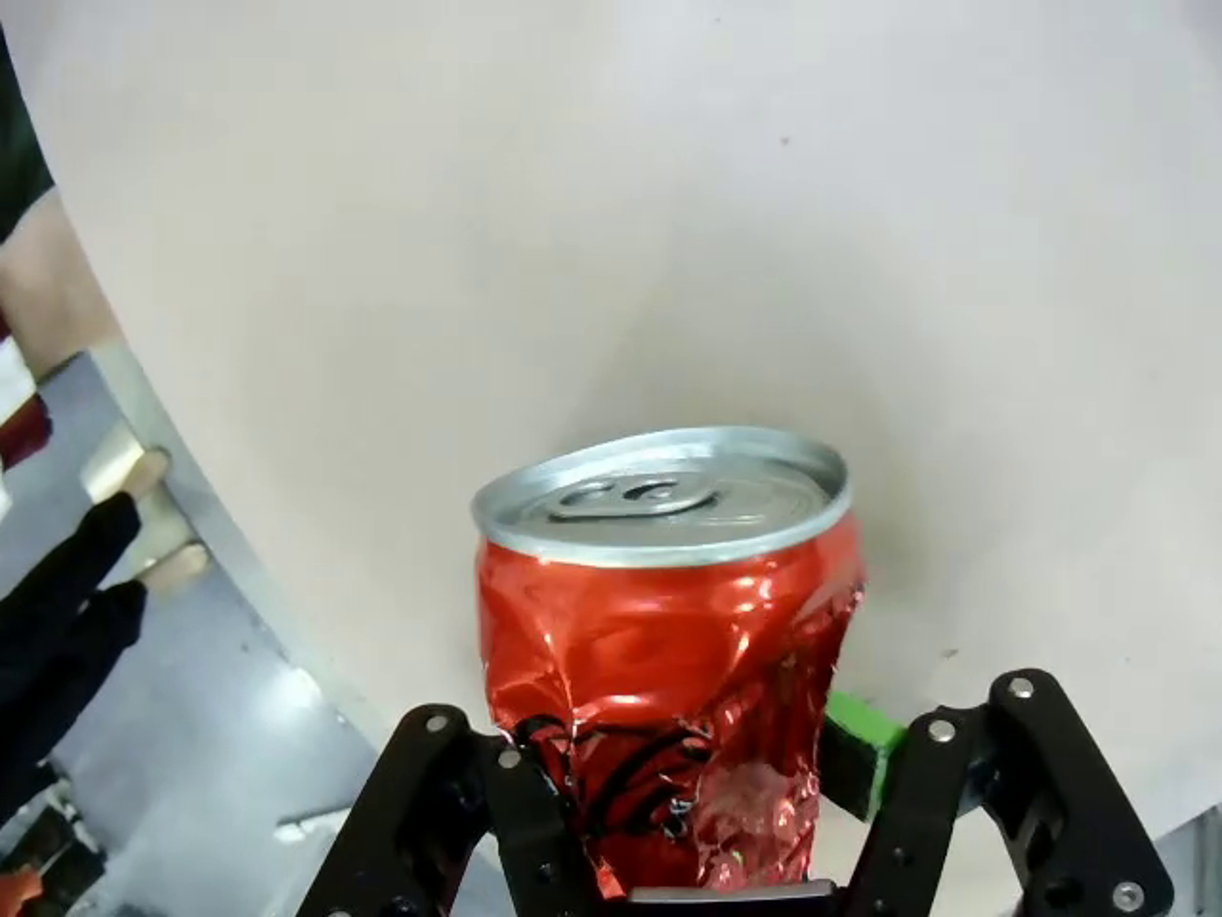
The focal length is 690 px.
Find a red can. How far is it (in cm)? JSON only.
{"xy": [673, 574], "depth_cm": 9.6}
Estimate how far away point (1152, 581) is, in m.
0.133
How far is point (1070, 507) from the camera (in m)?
0.131
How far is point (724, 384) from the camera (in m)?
0.134
